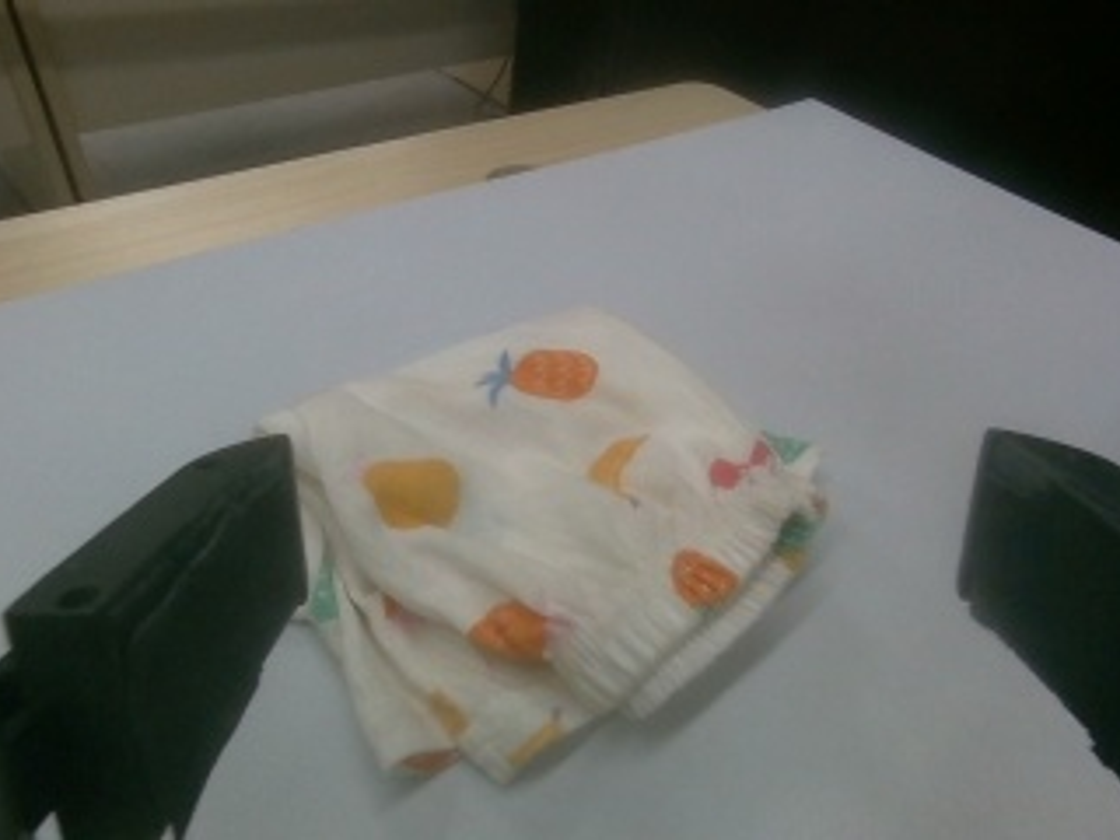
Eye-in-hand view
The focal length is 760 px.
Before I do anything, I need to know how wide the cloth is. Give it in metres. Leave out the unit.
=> 0.143
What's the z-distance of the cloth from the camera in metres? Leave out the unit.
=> 0.221
